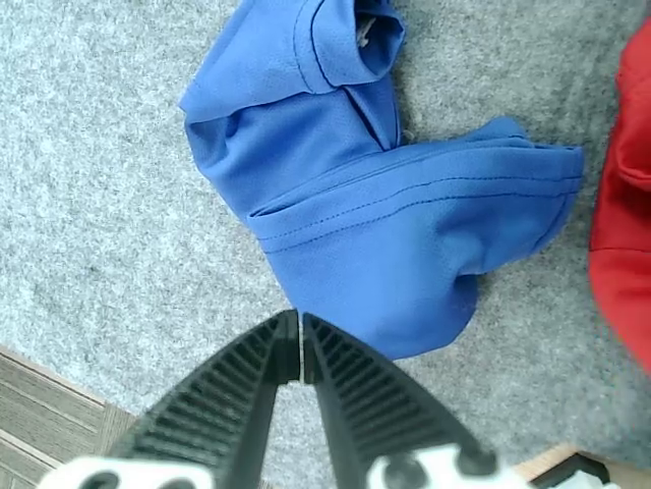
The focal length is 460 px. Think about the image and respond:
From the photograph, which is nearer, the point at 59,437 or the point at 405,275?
the point at 405,275

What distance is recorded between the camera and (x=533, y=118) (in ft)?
0.677

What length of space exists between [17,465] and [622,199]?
1.647m

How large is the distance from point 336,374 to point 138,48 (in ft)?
0.755

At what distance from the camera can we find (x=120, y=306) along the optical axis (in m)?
0.278

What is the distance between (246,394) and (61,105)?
0.253m

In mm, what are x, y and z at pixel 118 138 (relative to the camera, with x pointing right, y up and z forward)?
(-118, 62, 266)

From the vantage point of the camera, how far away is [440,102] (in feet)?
0.708

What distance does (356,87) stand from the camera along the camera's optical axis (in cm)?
19.2

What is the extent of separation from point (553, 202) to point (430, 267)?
0.057 meters

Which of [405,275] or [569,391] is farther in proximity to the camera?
[569,391]

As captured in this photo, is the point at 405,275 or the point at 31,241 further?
the point at 31,241

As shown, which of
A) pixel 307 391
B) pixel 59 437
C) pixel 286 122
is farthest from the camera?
pixel 59 437

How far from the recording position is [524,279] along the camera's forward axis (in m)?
0.215

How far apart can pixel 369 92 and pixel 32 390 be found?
147.8 cm

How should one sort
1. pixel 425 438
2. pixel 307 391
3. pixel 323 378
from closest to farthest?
1. pixel 425 438
2. pixel 323 378
3. pixel 307 391

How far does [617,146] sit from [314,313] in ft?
0.470

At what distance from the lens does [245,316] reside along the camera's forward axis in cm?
25.6

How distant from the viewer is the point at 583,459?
0.710 feet

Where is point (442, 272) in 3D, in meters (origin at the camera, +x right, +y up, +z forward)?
(0.044, -0.010, 0.169)

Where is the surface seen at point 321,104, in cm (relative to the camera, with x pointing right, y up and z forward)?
(-0.1, 5.9, 19.2)

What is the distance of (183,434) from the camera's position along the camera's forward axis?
85mm

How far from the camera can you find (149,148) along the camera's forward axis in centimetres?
26.1
